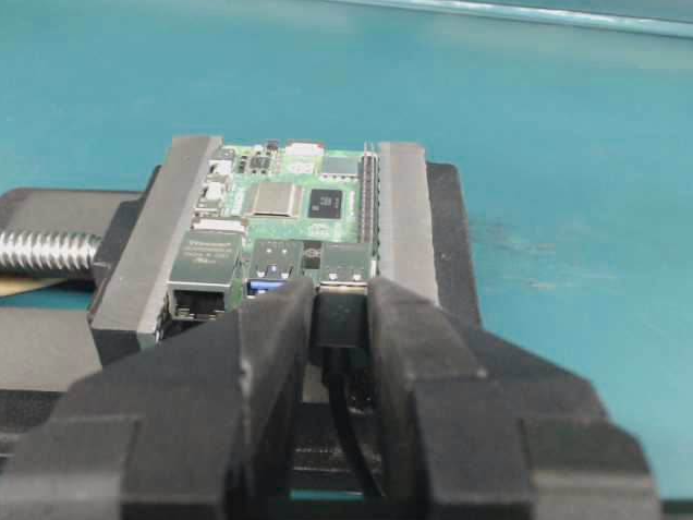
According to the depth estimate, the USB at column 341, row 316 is 164 mm from the camera.
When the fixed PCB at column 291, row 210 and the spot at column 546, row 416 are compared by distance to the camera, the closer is the spot at column 546, row 416.
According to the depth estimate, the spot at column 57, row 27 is 452 mm from the camera.
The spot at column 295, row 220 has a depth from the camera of 180 mm.
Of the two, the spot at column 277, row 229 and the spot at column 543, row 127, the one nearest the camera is the spot at column 277, row 229.
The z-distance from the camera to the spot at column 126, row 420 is 78 mm.
